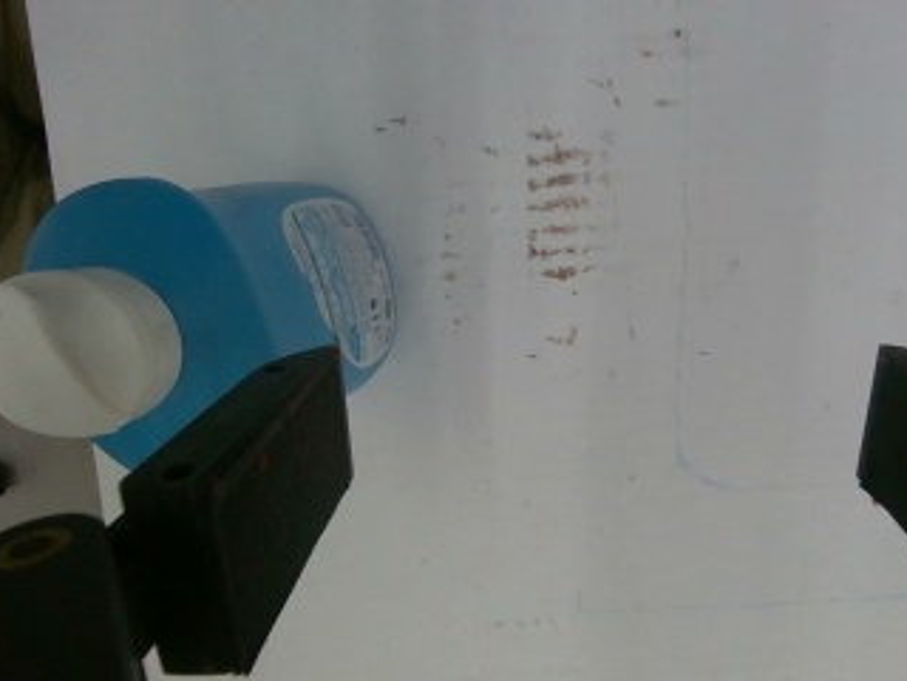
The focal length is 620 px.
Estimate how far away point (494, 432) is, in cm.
32.2
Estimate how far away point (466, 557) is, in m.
0.33
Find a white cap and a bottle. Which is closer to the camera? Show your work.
White cap: at (63, 333), depth ≈ 10.8 cm
Bottle: at (182, 285), depth ≈ 13.8 cm
Depths: 10.8 < 13.8
Closer: white cap
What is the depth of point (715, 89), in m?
0.29
